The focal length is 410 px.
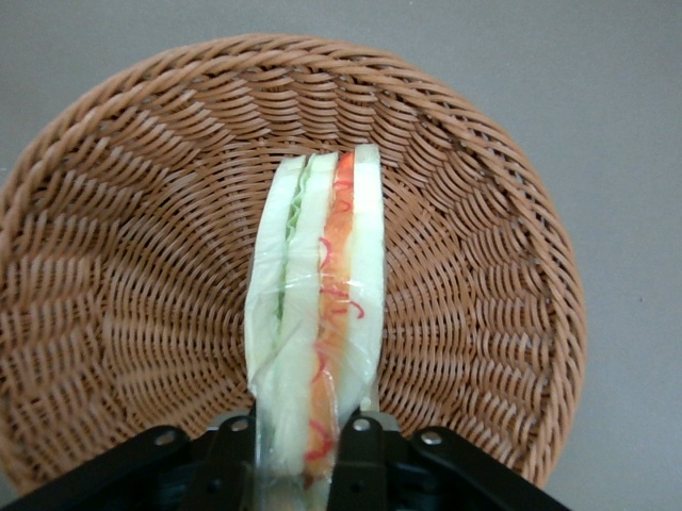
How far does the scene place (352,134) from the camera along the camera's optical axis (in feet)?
0.71

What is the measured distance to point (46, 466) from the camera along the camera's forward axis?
0.685 ft

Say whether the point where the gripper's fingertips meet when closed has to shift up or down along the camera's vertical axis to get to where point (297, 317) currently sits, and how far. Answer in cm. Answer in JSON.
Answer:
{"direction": "up", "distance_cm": 3.3}

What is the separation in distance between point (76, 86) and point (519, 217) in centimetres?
24.9

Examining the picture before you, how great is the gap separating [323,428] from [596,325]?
0.689 feet

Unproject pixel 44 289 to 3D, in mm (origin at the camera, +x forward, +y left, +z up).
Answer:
(210, 153, -14)

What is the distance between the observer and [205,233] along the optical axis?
9.17 inches

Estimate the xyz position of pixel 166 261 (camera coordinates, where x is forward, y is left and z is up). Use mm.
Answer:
(233, 100, 0)

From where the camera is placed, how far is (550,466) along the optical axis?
7.96 inches

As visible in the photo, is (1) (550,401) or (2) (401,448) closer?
(2) (401,448)

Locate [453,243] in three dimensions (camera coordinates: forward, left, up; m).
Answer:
(0.234, -0.062, 0.010)

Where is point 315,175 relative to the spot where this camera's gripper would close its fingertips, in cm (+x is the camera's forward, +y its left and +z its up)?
(0.3, -0.1, 8.7)

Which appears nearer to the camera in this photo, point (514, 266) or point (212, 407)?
point (514, 266)

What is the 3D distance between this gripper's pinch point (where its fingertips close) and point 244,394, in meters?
0.10

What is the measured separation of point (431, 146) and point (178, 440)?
0.535 feet

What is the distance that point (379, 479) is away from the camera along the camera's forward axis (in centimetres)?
8.8

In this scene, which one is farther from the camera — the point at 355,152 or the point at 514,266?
the point at 514,266

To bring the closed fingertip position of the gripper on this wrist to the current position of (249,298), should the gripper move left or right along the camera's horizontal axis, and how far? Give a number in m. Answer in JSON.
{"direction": "left", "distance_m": 0.021}

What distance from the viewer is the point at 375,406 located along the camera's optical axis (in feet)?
0.45

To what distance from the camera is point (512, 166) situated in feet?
0.61

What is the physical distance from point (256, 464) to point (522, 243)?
0.496 ft

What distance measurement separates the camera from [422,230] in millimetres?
232

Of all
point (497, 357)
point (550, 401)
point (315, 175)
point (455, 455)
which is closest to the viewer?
point (455, 455)

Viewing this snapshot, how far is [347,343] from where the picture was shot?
137 millimetres

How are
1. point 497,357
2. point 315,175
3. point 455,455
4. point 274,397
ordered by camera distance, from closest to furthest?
point 455,455 → point 274,397 → point 315,175 → point 497,357

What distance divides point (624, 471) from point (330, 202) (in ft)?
0.89

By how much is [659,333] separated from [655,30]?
7.12 inches
